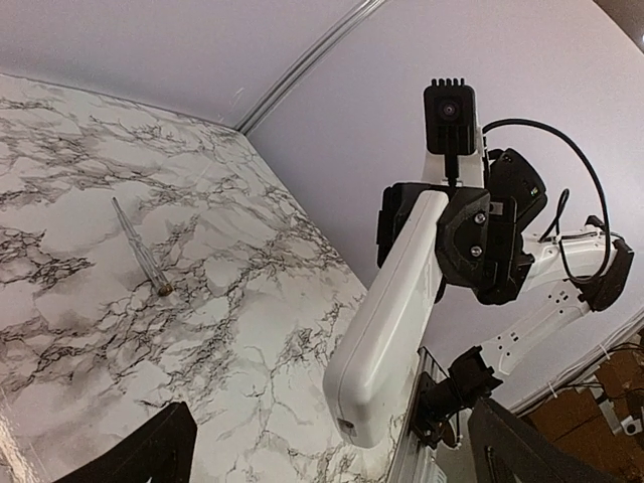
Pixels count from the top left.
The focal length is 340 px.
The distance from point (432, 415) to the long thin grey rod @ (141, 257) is 51.6 cm.
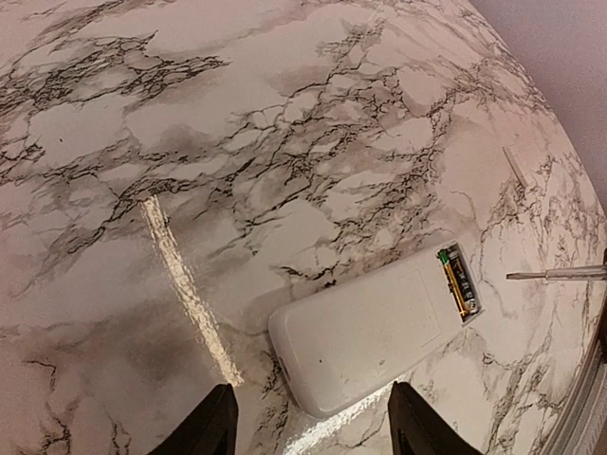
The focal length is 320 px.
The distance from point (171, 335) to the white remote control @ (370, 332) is 8.8 cm.
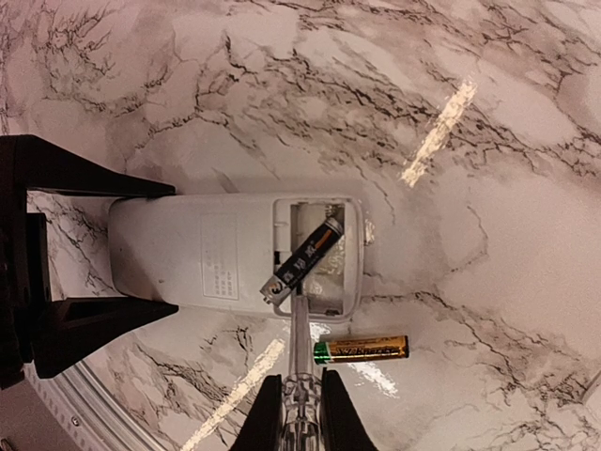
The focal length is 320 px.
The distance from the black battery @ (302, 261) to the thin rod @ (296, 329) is 2.7 cm.
